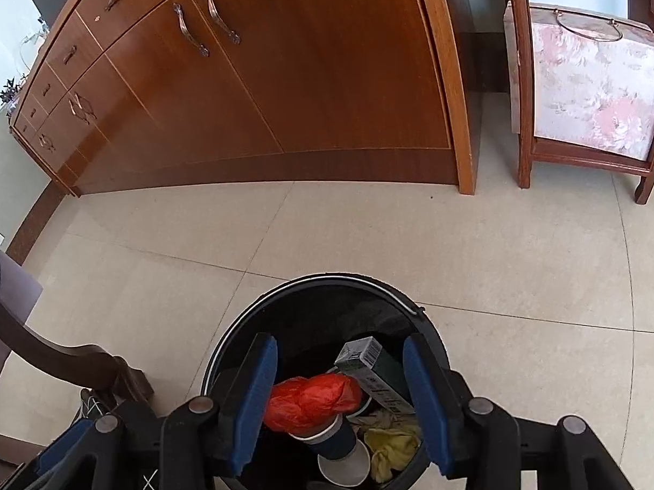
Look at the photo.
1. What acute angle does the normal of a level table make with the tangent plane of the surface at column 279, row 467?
8°
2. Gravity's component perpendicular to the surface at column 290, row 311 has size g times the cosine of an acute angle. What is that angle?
86°
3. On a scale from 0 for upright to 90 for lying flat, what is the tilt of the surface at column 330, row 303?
6°
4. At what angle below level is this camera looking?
48°
